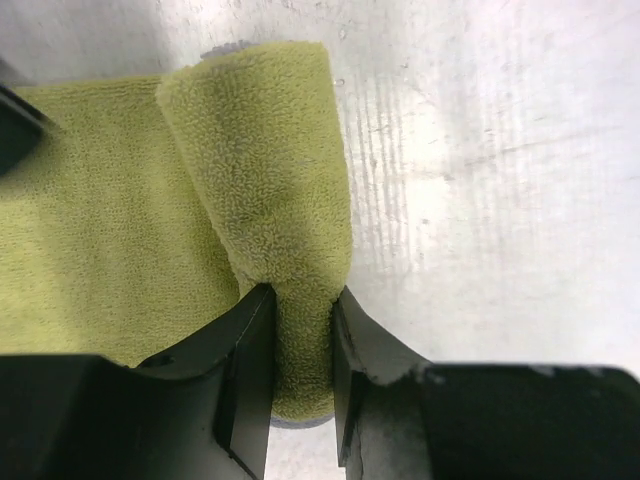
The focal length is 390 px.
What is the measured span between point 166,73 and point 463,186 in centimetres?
12.8

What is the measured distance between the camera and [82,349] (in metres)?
0.164

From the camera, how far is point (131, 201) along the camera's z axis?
15.1 centimetres

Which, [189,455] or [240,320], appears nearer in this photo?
[189,455]

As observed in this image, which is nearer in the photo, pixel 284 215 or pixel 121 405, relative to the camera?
pixel 121 405

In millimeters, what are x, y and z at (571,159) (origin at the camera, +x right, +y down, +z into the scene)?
(113, -38, 173)

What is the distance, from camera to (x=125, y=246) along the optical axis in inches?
6.09

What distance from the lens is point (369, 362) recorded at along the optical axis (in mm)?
74

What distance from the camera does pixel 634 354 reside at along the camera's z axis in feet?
0.669

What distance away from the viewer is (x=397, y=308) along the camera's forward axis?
180 mm

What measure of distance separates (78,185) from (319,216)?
0.095 meters

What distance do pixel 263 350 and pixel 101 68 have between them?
0.385 feet

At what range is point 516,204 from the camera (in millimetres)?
175

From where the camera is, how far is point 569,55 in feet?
0.532

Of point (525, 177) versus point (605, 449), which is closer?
point (605, 449)

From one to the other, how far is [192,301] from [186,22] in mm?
106

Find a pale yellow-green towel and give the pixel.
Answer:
(261,170)

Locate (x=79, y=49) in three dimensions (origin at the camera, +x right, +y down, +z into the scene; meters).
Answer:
(-0.086, -0.070, 0.140)
